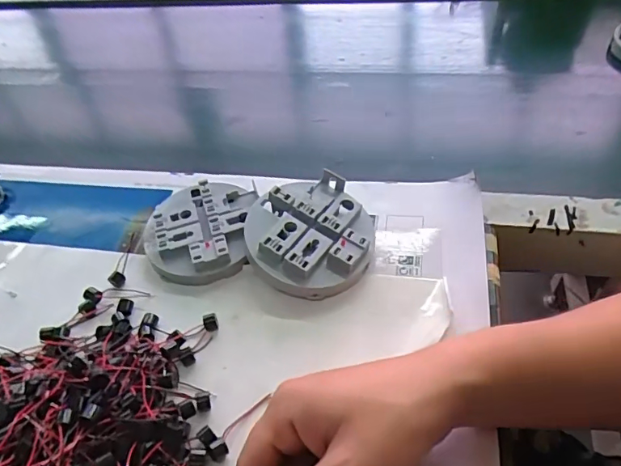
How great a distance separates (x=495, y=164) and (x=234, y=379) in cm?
116.7

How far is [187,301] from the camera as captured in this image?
1.257 ft

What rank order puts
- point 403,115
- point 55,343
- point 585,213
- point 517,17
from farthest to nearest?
point 403,115 → point 517,17 → point 585,213 → point 55,343

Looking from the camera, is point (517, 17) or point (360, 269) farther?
point (517, 17)

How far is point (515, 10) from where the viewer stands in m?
0.688

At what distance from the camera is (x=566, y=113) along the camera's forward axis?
116.9 cm

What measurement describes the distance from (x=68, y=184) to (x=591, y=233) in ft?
1.593

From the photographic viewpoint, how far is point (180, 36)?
977 mm

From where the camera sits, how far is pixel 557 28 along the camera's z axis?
722 millimetres

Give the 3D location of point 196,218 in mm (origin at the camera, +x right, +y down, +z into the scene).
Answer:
(-98, -12, 413)

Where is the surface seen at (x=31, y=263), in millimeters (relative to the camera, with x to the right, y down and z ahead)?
(-243, 26, 421)

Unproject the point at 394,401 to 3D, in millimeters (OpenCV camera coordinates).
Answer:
(42, 84, 242)

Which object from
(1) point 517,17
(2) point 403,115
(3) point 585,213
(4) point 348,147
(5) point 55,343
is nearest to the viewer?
(5) point 55,343

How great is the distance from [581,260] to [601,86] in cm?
89.7

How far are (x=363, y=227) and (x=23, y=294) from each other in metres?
0.286

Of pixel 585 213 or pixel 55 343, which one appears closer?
pixel 55 343

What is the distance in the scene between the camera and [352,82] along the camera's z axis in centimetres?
95.0

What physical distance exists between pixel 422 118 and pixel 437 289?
31.27 inches

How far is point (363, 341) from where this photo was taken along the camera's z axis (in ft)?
1.150

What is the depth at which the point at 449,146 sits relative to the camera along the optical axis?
119.4 centimetres

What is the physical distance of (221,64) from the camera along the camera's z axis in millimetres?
1021

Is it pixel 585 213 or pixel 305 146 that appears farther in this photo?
pixel 305 146

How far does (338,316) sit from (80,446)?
186 millimetres
